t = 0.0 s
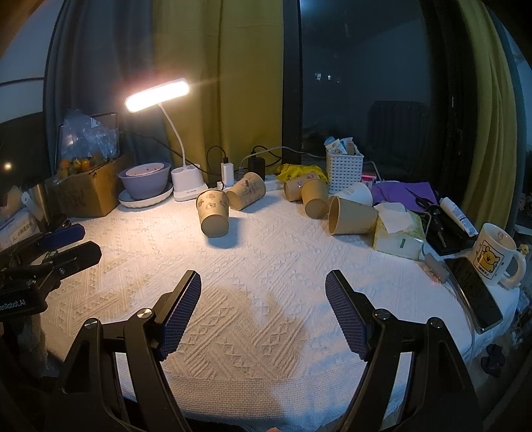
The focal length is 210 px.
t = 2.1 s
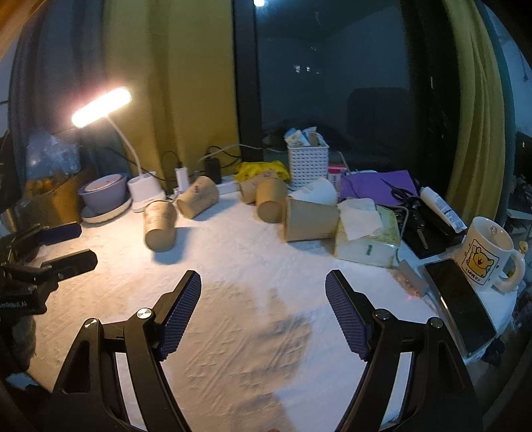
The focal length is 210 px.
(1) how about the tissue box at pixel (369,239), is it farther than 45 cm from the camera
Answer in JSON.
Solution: {"answer": false}
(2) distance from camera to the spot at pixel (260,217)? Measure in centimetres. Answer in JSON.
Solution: {"answer_cm": 39.6}
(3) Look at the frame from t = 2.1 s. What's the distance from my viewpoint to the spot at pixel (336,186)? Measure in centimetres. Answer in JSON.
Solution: {"answer_cm": 49.3}
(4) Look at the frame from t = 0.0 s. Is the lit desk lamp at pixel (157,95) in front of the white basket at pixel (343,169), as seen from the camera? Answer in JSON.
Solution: {"answer": true}
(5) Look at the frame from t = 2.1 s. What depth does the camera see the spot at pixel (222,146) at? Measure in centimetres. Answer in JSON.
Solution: {"answer_cm": 53.9}
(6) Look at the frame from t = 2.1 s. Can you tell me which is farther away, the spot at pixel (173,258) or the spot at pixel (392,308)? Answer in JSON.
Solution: {"answer": "spot at pixel (173,258)"}
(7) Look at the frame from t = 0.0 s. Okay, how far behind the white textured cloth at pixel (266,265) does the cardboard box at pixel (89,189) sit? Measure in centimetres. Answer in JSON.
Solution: {"answer_cm": 8.3}
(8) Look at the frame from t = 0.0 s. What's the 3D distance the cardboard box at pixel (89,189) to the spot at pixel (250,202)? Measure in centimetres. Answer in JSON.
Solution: {"answer_cm": 44.1}
